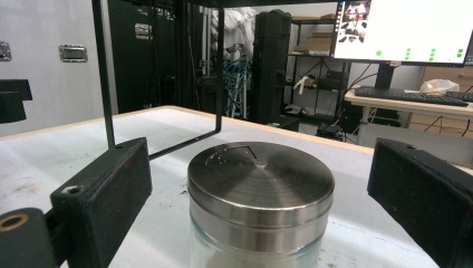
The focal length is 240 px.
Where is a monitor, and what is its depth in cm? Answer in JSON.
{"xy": [403, 31], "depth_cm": 119.7}
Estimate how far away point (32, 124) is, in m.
1.446
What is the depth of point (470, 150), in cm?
124.1
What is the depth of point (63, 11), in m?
1.454
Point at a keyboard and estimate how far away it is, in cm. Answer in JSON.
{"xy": [388, 94], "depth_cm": 116.9}
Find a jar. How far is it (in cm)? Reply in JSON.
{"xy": [260, 184], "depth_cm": 7.0}
